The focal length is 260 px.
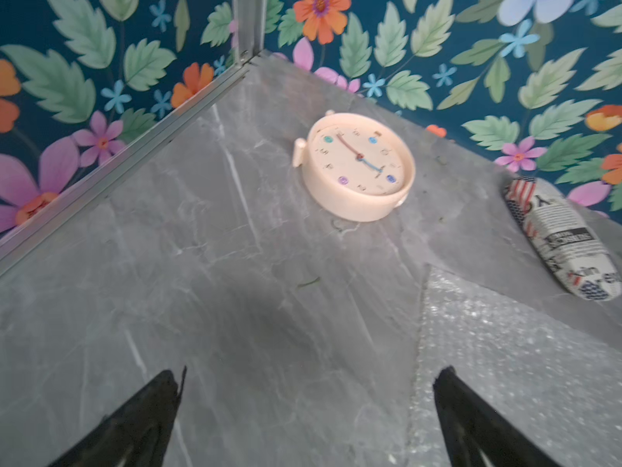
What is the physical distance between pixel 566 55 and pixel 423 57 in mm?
169

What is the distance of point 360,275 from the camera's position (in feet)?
0.827

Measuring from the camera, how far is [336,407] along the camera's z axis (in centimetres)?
19.0

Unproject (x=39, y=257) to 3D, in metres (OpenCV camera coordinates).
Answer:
(-0.213, 0.017, 0.204)

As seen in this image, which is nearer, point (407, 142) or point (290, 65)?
point (407, 142)

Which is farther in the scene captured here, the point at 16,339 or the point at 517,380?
the point at 517,380

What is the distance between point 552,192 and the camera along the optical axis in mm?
330

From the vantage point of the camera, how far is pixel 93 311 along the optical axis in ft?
0.627

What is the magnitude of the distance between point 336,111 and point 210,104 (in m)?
0.176

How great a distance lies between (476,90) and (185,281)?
452 millimetres

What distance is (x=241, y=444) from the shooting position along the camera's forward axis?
0.553 feet

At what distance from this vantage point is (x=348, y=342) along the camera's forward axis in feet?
0.709

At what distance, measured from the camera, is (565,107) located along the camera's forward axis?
359 millimetres

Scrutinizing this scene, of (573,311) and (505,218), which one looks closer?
(573,311)

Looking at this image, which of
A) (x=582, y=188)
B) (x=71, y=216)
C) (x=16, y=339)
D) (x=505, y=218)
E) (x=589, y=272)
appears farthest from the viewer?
(x=582, y=188)

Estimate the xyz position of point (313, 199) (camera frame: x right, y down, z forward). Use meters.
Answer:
(0.003, -0.035, 0.289)

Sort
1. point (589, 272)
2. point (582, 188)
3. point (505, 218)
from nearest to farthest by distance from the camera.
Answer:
point (589, 272) < point (505, 218) < point (582, 188)

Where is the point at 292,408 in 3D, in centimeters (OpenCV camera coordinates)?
(-1.3, 11.6, 18.5)

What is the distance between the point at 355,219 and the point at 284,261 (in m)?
0.090

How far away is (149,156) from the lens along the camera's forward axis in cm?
27.6

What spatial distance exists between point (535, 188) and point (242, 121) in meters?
0.384

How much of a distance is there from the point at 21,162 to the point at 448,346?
0.424 m

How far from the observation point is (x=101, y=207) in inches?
9.27
